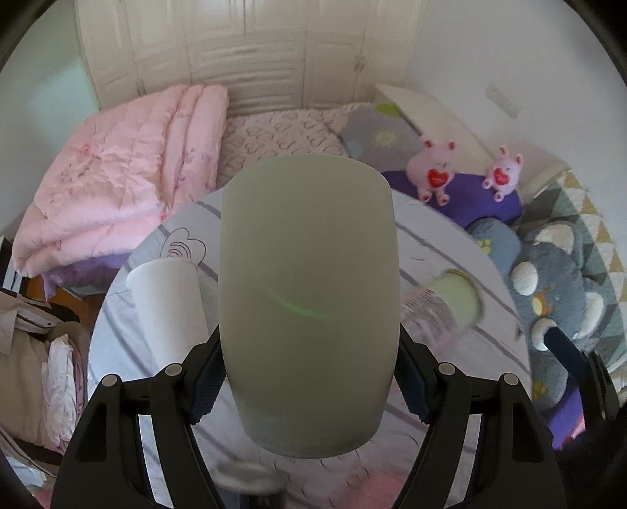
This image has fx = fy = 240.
[INFO] the matte grey-green cup near (309,297) or pixel (211,260) farther away: Pixel (211,260).
[INFO] the folded pink quilt near (117,195) distance from lens: 525 mm.
[INFO] direct distance the folded pink quilt near (117,195)–the round striped table near (450,250): 803 mm.
